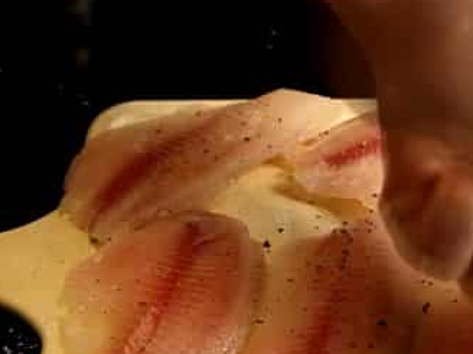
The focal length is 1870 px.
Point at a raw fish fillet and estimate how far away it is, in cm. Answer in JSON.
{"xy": [185, 159], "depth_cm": 95.5}
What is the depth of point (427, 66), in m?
0.69
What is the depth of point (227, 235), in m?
0.92
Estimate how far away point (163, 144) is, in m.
0.96
